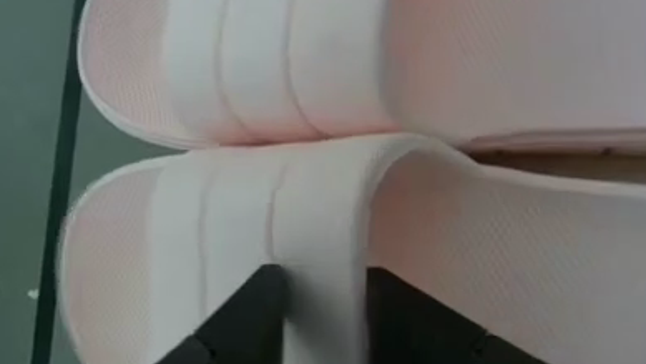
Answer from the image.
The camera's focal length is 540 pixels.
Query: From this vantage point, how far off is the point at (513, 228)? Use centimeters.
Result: 12.0 cm
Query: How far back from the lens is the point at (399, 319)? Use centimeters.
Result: 8.3 cm
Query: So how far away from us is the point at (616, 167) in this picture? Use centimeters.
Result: 12.6 cm
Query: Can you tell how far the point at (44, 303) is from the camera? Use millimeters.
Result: 1511 mm
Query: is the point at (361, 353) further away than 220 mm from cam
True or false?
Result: false
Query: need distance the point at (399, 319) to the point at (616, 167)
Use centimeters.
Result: 7.3 cm
